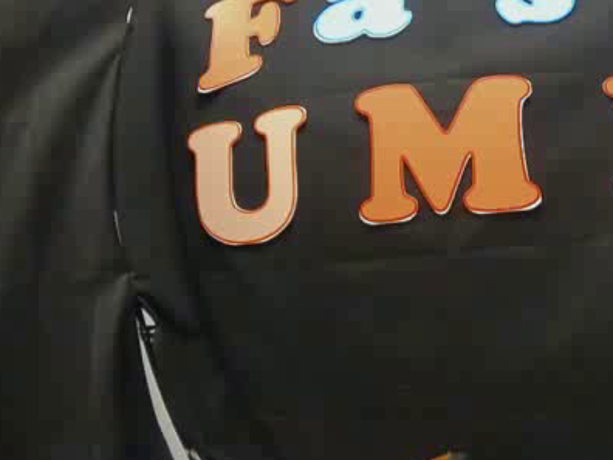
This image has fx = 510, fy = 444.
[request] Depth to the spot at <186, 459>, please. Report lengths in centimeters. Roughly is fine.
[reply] Approximately 147 cm.
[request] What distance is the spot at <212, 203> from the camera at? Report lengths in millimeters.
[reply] The camera is 1361 mm from the spot at <212, 203>.
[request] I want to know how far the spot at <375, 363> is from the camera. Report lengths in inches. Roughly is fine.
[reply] Roughly 45 in from the viewpoint.
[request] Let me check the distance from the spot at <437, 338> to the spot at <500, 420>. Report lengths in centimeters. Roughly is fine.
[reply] Just about 26 cm.
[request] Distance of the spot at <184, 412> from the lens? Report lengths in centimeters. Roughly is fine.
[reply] 150 cm, roughly.
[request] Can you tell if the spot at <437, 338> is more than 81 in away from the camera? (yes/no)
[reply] No
